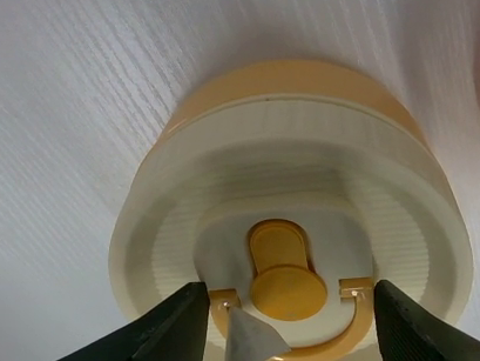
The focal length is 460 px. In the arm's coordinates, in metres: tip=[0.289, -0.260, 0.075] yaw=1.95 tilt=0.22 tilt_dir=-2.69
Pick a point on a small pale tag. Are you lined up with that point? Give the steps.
Small pale tag: at (252, 341)
Spot straight below the gripper: (287, 289)
Gap right in the picture ≈ -0.010 m
Gap up in the picture ≈ 0.000 m
Picture right, in the arm's axes = (cos(yaw), sin(yaw)) = (cos(1.95), sin(1.95)) = (-0.370, 0.929)
Picture up, in the arm's axes = (-sin(yaw), cos(yaw)) = (-0.929, -0.370)
Move = gap right · picture right + gap up · picture up = -0.010 · (-0.370, 0.929) + 0.000 · (-0.929, -0.370) = (0.004, -0.009) m
New position = tip + move = (0.289, -0.260) + (0.004, -0.009) = (0.293, -0.269) m
Distance to move = √(0.004² + (-0.009)²) = 0.010 m
Lined up (within 0.02 m)? 0.010 < 0.02, so yes
